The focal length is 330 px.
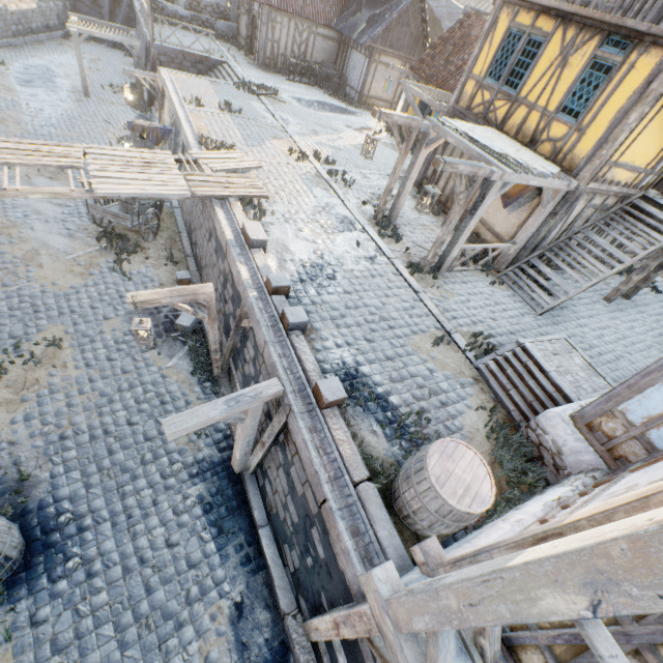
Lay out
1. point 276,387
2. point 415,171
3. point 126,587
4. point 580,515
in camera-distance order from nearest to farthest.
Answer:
point 580,515
point 276,387
point 126,587
point 415,171

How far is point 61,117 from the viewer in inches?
645

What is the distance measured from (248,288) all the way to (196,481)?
435 centimetres

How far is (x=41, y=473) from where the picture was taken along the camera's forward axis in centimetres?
657

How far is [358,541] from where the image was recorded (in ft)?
14.1

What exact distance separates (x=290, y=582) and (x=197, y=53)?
82.7 ft

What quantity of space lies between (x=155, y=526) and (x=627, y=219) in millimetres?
14811

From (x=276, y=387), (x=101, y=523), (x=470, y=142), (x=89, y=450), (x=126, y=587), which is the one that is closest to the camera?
(x=276, y=387)

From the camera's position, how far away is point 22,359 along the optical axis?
313 inches

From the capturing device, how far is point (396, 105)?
72.6 ft

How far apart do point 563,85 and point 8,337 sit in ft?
51.8

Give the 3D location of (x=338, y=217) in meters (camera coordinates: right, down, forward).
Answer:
(0.21, -3.55, 10.27)

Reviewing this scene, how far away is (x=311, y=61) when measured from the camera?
71.5 ft

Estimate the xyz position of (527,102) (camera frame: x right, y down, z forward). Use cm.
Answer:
(576, -673, 972)

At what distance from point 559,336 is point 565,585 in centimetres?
746

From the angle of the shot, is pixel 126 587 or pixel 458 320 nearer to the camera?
pixel 126 587

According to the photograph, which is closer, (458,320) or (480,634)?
(480,634)

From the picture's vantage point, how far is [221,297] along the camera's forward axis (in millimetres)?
9086

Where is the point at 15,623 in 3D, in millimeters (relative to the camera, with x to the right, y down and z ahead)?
(-4930, 4543, 5164)

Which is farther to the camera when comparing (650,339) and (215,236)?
(650,339)

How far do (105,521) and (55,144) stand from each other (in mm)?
8742

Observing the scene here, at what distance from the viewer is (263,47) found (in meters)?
20.3

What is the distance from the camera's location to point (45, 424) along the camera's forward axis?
7.17 meters
